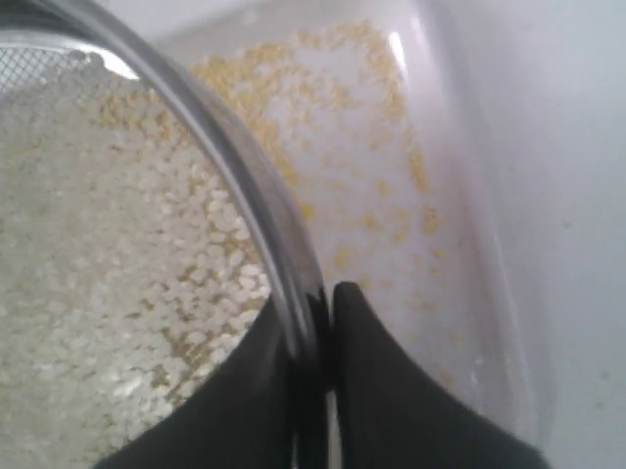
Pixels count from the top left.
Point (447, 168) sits 17.2 centimeters from the camera.
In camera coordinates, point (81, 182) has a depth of 14.4 centimeters.
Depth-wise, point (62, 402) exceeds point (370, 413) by 7.2 centimeters.
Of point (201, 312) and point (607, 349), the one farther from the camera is point (607, 349).
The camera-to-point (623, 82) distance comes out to 16.5 centimeters.
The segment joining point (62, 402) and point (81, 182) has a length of 6.6 centimeters.
